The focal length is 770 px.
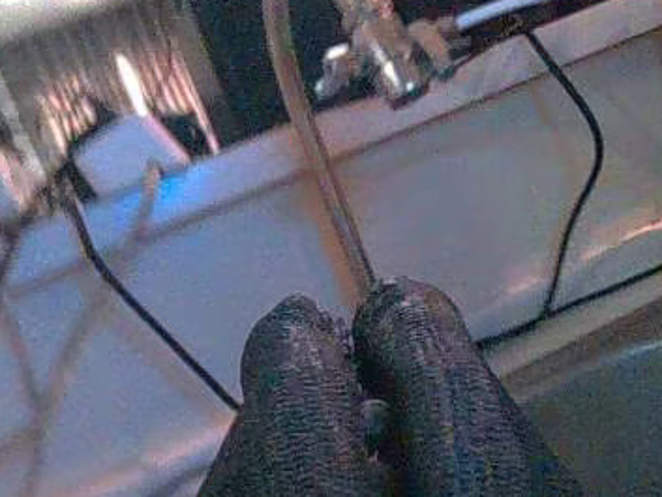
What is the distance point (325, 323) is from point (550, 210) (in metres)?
0.598

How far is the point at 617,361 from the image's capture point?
55.4cm

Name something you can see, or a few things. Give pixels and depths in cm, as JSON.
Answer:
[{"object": "faucet", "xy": [392, 55], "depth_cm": 37.5}]

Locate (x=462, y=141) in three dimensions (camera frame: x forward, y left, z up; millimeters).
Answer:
(632, -107, 87)

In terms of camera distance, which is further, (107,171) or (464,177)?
(464,177)

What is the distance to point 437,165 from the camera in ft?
2.056

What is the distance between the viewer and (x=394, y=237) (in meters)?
0.620

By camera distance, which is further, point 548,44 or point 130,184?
point 548,44

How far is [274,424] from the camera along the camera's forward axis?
0.228ft

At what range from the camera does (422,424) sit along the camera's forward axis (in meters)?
0.071

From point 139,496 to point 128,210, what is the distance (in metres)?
0.218

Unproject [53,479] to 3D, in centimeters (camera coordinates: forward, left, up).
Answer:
(54.9, 20.7, -17.2)

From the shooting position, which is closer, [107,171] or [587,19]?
[107,171]

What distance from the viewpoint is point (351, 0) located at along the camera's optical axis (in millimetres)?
387

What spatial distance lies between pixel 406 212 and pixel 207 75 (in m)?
0.211

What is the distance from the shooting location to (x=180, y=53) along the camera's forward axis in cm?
69.2

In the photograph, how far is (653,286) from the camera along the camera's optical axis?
635mm
